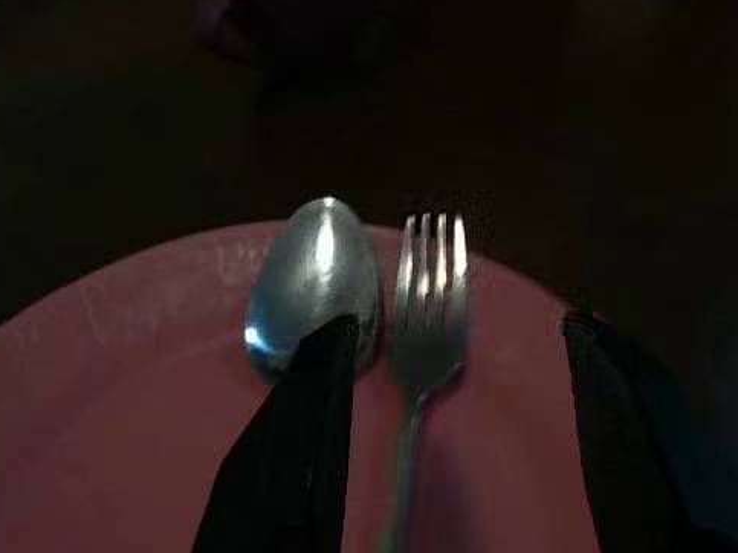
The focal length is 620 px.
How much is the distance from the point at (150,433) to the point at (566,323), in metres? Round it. Between the point at (150,433) and the point at (566,323), the distance is 0.11 metres.
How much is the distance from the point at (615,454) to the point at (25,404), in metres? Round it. Between the point at (615,454) and the point at (25,404), the distance is 0.15 metres.
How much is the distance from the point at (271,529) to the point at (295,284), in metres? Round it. Between the point at (271,529) and the point at (295,284), the distance is 0.10 metres.
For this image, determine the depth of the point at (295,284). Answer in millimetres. The point at (295,284) sits 159 millimetres from the camera.
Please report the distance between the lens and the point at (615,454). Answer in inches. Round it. The point at (615,454) sits 3 inches from the camera.
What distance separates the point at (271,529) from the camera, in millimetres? The camera is separated from the point at (271,529) by 66 millimetres.
